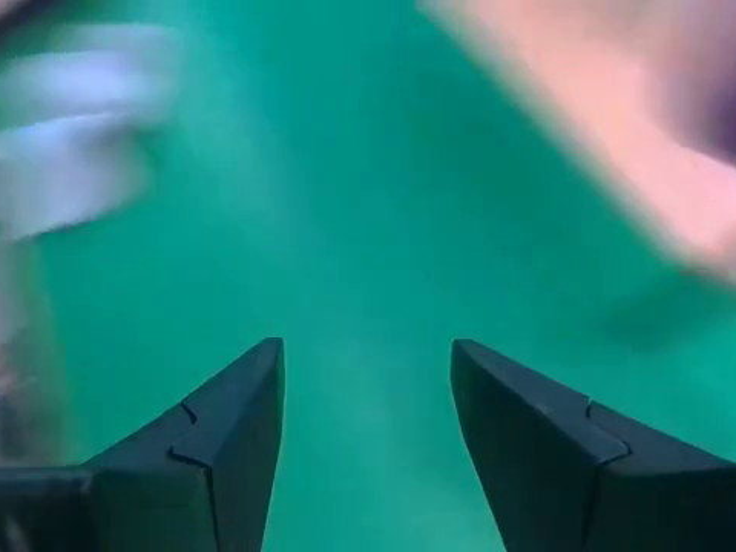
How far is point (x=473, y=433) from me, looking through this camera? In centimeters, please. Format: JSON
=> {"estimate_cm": 9.7}
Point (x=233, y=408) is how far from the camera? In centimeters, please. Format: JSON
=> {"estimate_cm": 6.9}
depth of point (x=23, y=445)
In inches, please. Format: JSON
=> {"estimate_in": 15.3}
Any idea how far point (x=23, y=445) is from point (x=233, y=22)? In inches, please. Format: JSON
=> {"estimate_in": 16.8}
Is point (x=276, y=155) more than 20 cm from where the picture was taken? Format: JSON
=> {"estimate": true}
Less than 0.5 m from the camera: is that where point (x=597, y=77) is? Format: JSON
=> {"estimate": true}
